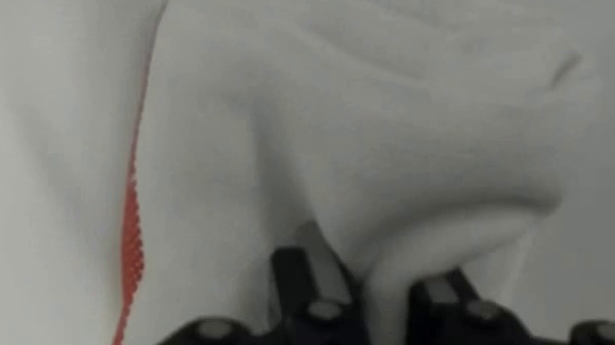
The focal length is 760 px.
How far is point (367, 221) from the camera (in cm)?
14.7
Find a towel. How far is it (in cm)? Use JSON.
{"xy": [367, 103], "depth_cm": 14.3}
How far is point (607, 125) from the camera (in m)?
0.183
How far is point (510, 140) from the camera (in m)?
0.136
